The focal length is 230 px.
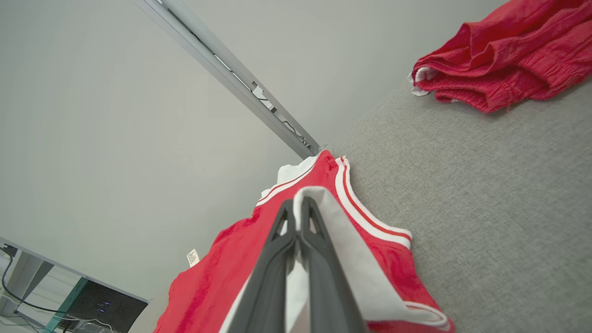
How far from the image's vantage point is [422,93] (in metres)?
0.274

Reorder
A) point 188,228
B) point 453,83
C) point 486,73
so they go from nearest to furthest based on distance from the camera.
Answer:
point 486,73
point 453,83
point 188,228

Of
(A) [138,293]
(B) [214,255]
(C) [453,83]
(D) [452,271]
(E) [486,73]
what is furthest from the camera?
(A) [138,293]

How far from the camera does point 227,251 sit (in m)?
0.361

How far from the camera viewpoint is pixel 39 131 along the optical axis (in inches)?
23.30

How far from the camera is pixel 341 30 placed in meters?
0.538

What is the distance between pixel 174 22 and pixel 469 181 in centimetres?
63.0

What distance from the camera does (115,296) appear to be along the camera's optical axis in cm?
138.6

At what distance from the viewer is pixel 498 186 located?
148 millimetres

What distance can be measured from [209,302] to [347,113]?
56.7 centimetres

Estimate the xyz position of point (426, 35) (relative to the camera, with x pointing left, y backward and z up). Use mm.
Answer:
(-319, -544, 364)

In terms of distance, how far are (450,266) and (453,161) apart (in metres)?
0.089

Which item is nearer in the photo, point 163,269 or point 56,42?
point 56,42

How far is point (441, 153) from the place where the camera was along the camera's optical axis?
197 mm

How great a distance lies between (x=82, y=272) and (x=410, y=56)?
137.8cm

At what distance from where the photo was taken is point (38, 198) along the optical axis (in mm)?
698

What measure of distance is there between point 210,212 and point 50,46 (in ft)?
1.900

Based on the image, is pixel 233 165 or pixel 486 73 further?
pixel 233 165

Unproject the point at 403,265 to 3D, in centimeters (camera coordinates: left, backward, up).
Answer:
(-7.3, -15.2, -5.4)

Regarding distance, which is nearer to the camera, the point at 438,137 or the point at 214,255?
the point at 438,137

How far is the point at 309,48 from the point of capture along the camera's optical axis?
0.559 meters

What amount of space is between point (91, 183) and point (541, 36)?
0.982 meters

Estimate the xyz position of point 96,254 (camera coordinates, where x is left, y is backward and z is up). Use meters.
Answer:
(0.764, -0.855, -0.269)
